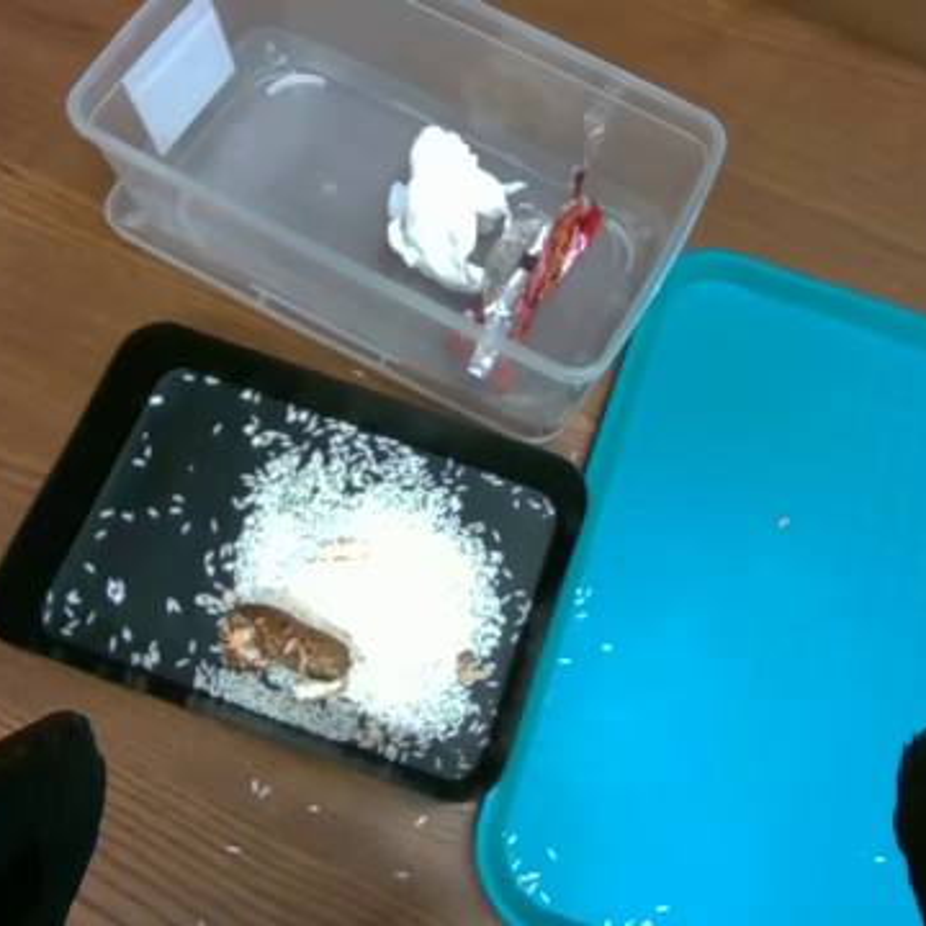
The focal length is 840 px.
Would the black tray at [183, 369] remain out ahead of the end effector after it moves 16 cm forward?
yes

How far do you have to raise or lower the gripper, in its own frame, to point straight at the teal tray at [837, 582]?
The TCP, moving up or down in the end effector's frame to center on the teal tray at [837, 582], needs to go 19.9 cm down.

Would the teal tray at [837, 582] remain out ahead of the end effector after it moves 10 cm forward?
yes

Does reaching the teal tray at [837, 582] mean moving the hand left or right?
For alignment with the teal tray at [837, 582], the direction of travel is right.

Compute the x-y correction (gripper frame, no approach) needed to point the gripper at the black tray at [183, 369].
To line the gripper up with the black tray at [183, 369] in its own frame, it should move 18.5 cm to the left and 9.0 cm down.

